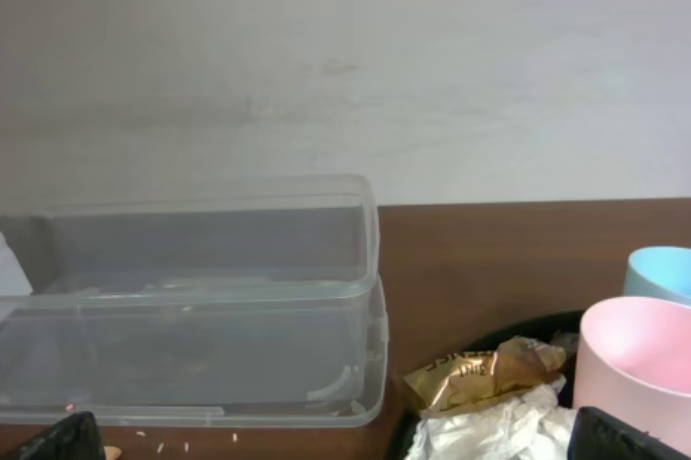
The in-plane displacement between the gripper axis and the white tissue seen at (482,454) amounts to 7.7 cm right and 13.4 cm down.
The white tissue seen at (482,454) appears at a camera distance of 26.0 cm.
